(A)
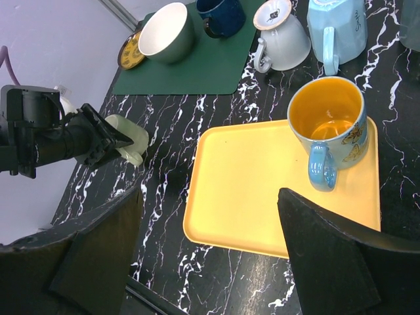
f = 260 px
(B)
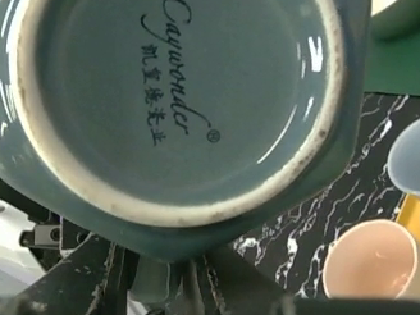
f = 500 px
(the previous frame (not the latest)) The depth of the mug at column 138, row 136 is 58 centimetres.
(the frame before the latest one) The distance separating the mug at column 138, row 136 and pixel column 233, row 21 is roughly 33 centimetres.
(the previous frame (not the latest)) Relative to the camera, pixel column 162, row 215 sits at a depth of 52 centimetres.
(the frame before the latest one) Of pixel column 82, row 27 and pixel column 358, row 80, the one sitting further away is pixel column 82, row 27.
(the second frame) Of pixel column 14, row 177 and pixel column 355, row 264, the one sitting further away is pixel column 355, row 264.
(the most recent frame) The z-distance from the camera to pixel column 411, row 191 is 44 centimetres.
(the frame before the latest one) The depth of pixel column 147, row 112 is 66 centimetres.
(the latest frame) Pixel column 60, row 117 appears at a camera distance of 8 centimetres.
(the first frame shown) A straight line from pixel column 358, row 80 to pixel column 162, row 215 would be 43 centimetres long.
